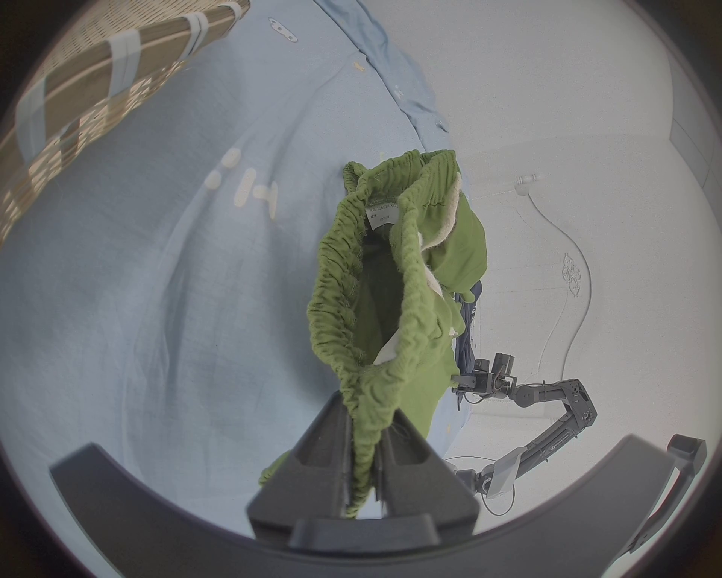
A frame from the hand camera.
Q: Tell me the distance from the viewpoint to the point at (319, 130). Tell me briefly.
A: Close to 0.155 m.
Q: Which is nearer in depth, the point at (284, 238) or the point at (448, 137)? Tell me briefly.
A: The point at (284, 238) is in front.
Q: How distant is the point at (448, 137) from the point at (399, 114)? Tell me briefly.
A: It's about 0.385 m.
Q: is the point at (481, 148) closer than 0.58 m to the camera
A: No
